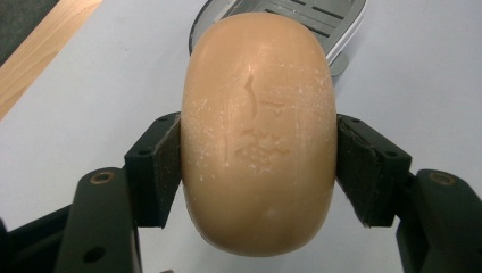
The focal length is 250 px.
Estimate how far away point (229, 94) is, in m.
0.083
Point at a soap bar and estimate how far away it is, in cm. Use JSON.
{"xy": [258, 113], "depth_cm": 8.1}
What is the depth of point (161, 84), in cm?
21.9
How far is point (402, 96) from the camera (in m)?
0.196
